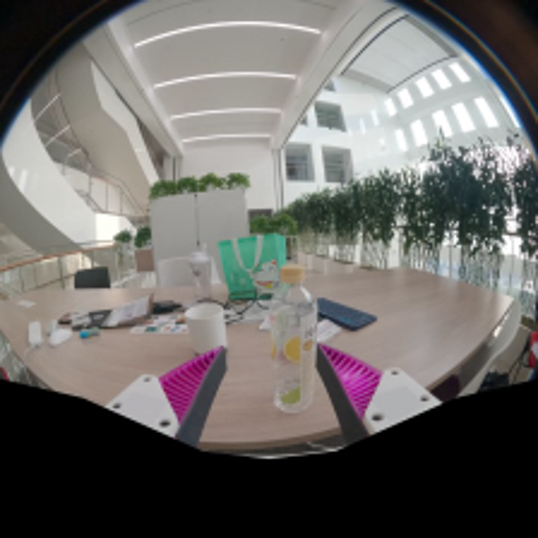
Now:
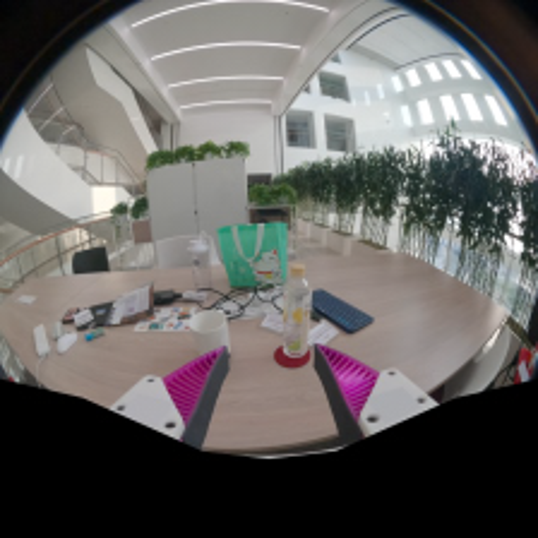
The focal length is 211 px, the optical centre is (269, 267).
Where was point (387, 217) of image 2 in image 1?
[387, 240]
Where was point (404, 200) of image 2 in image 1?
[402, 221]
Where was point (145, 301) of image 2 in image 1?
[143, 308]
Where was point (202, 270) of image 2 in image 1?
[203, 281]
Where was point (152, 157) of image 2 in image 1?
[155, 186]
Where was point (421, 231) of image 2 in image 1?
[421, 248]
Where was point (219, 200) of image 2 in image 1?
[221, 231]
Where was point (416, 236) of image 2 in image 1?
[416, 255]
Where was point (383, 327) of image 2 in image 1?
[386, 325]
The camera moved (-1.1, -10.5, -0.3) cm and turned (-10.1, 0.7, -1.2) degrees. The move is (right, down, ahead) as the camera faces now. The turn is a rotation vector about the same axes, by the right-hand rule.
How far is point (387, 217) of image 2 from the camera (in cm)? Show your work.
Match in image 1: (387, 240)
Lens distortion: too large to triangulate
Estimated depth ≈ 260.9 cm
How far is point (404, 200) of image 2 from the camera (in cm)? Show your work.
Match in image 1: (402, 221)
Lens distortion: too large to triangulate
Estimated depth ≈ 229.1 cm
